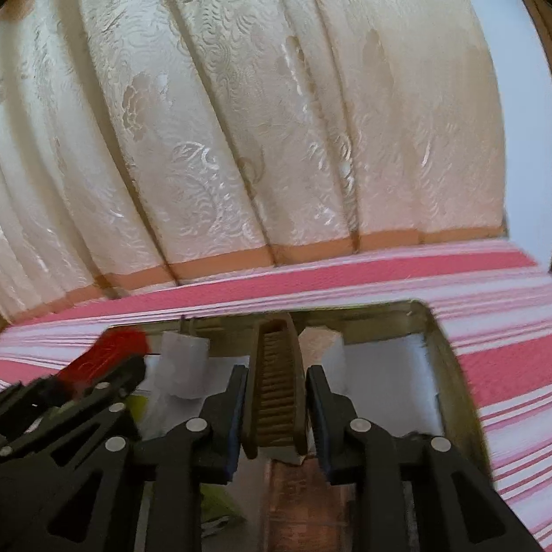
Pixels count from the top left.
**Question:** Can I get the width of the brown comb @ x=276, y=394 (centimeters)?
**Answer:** 2.4 cm

